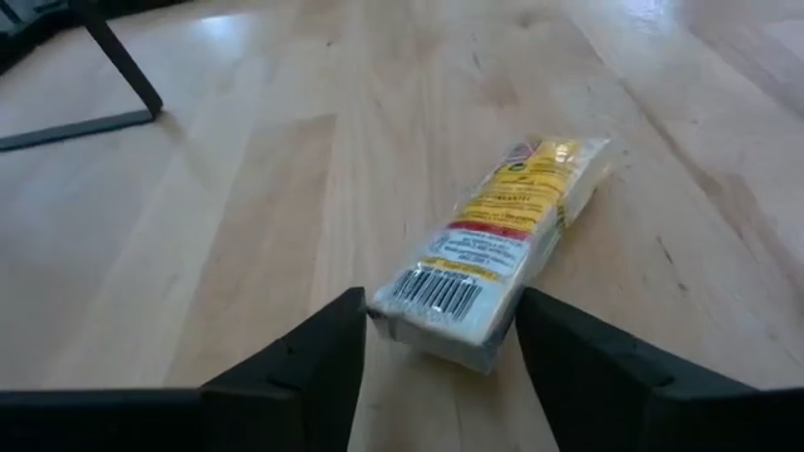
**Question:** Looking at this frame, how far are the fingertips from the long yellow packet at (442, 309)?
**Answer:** About 0.016 m.

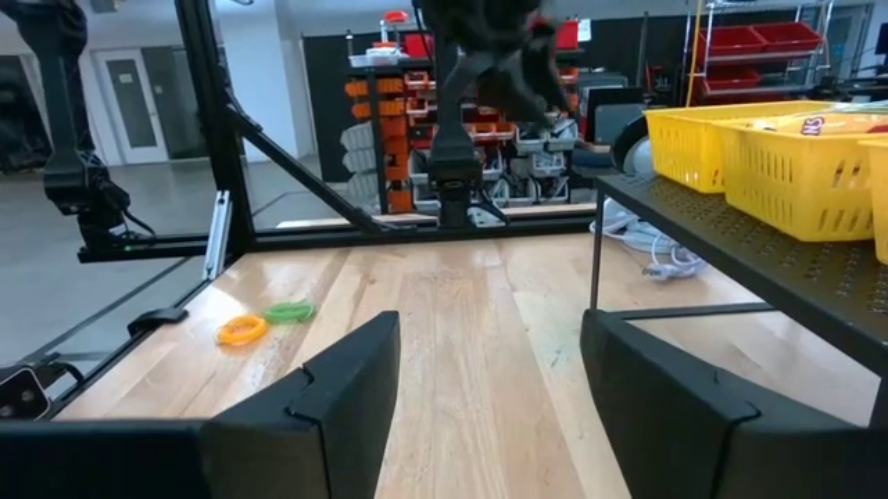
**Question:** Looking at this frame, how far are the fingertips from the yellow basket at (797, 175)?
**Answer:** About 0.216 m.

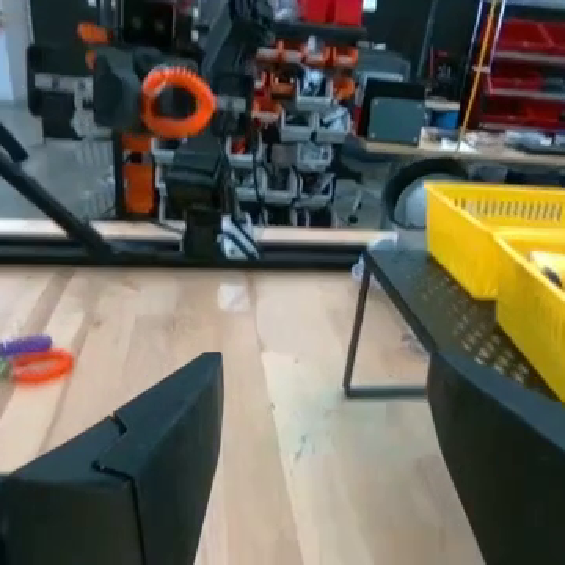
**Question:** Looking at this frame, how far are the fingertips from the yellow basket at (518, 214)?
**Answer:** About 0.388 m.

